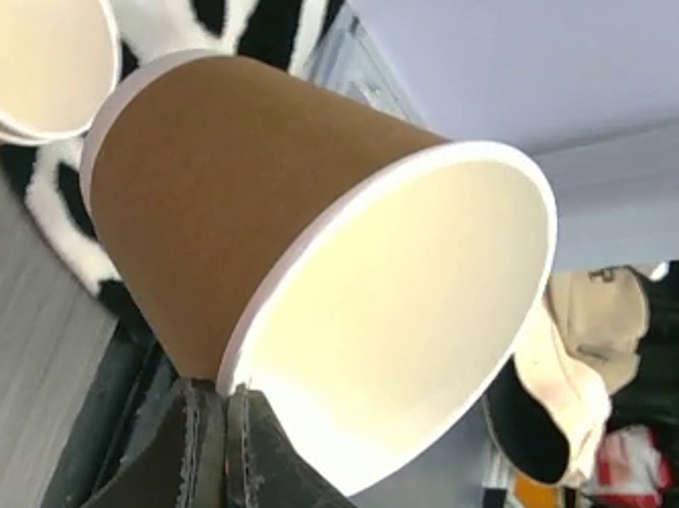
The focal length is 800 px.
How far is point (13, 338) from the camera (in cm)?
42.1
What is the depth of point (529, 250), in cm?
17.3
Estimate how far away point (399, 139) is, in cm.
14.1
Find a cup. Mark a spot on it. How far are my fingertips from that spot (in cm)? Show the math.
Where the fingertips would meet: at (221, 395), depth ≈ 14.9 cm
Cup: at (249, 271), depth ≈ 13.7 cm
Forward = object depth - fingertip depth = 13.7 - 14.9 = -1.2 cm
Right of the fingertips ≈ 0.5 cm
Down from the fingertips ≈ -2.3 cm
Total distance = sqrt(forward^2 + right^2 + down^2) = sqrt((-1.2)^2 + 0.5^2 + (-2.3)^2) = 2.6 cm
